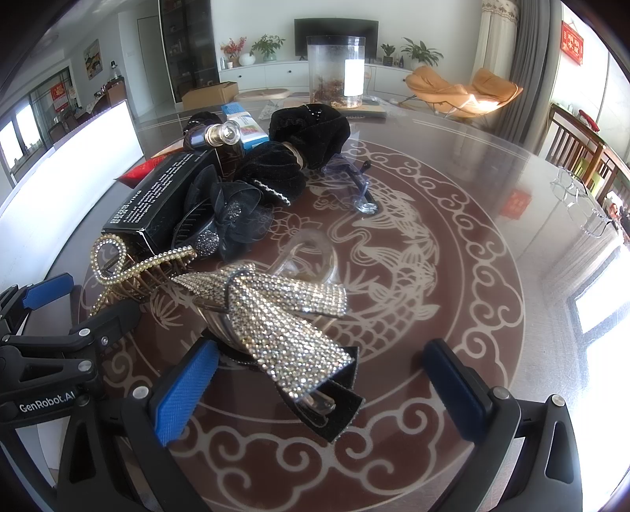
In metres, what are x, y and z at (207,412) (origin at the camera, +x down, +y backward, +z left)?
(0.069, -0.094, 0.054)

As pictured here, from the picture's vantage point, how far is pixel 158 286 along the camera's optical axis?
13.6cm

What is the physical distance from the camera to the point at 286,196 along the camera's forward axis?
15.5 centimetres

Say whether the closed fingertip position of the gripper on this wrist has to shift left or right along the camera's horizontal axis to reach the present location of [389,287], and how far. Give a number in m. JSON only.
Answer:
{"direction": "right", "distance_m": 0.040}

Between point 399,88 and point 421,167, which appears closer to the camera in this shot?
point 421,167

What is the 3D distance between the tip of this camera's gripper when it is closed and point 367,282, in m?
0.041

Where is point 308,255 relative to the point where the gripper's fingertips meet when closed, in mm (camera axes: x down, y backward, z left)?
(-46, -21, 8)

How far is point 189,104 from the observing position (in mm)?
2067

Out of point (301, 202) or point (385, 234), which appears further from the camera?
point (301, 202)

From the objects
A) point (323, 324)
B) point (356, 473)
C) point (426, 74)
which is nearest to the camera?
point (356, 473)

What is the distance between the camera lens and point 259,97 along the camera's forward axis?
200.8 centimetres

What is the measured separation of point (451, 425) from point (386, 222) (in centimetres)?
13.8

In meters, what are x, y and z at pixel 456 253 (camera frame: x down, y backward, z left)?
(-0.012, -0.152, -0.098)

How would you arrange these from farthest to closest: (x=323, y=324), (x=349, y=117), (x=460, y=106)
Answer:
(x=460, y=106) > (x=349, y=117) > (x=323, y=324)

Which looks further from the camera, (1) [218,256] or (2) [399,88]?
(2) [399,88]

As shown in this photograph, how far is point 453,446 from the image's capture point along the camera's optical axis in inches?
3.22

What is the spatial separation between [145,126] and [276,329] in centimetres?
63.9

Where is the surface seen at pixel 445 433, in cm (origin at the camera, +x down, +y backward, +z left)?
(7.9, -8.7, -6.2)

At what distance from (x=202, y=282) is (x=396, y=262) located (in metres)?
0.112

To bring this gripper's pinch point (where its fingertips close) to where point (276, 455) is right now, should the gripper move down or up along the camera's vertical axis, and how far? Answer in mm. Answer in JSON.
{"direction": "down", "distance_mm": 46}

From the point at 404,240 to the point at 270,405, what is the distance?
0.429 ft

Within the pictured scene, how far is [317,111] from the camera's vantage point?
0.558ft

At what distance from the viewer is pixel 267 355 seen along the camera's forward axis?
6.9 centimetres

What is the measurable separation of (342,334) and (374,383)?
3.0cm

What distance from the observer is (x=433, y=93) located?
1249 mm

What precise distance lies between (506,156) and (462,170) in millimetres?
173

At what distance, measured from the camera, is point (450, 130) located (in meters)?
0.309
